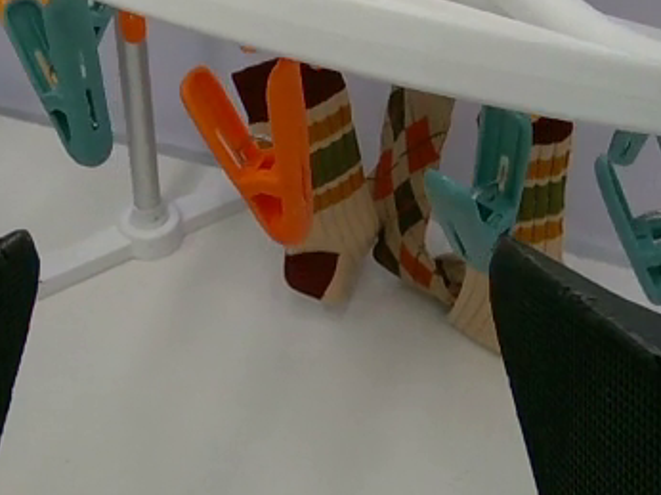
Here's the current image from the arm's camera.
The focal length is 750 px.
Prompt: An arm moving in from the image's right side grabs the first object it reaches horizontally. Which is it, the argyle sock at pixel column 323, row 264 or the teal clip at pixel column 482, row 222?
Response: The teal clip.

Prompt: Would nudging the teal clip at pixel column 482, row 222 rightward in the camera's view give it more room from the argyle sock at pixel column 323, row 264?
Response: Yes.

